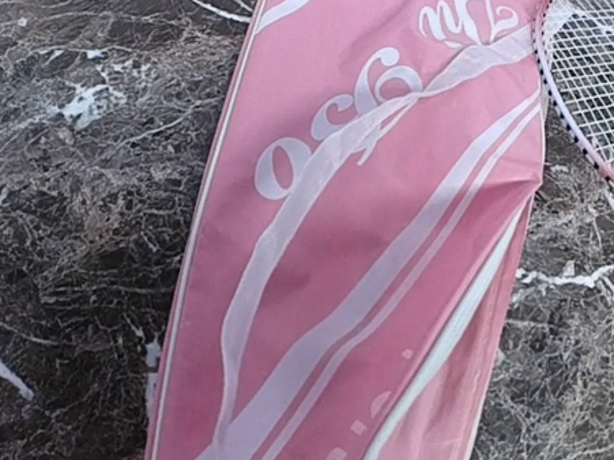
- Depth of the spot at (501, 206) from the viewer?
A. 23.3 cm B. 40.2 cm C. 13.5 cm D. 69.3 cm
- A.
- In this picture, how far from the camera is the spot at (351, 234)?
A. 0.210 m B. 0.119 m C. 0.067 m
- A.
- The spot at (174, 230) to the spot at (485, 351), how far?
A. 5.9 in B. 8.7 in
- A.
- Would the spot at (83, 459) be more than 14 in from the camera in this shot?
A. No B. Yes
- A.
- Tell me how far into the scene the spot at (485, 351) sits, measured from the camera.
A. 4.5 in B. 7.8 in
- B.
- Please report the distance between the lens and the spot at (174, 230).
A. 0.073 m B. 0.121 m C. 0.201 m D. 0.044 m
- C.
